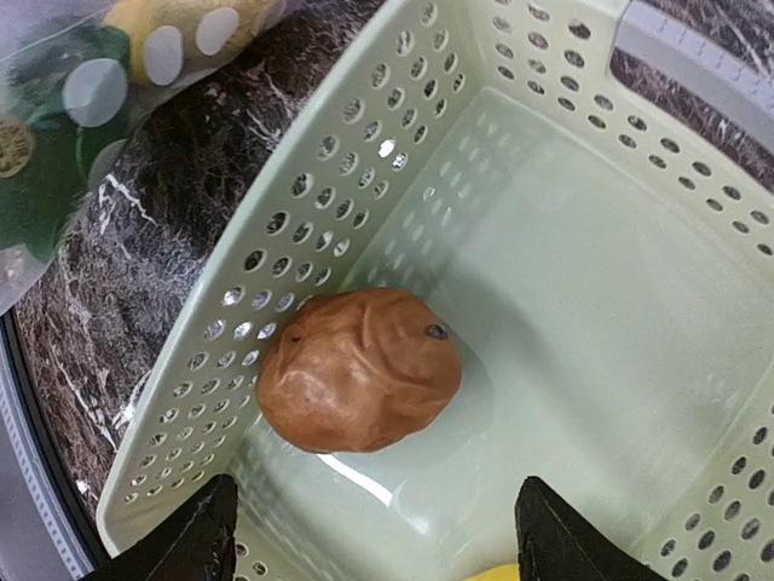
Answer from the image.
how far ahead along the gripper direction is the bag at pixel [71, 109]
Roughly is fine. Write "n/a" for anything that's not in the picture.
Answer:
approximately 8 centimeters
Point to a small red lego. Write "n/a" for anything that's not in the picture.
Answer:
n/a
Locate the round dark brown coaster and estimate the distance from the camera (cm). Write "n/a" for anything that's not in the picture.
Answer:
n/a
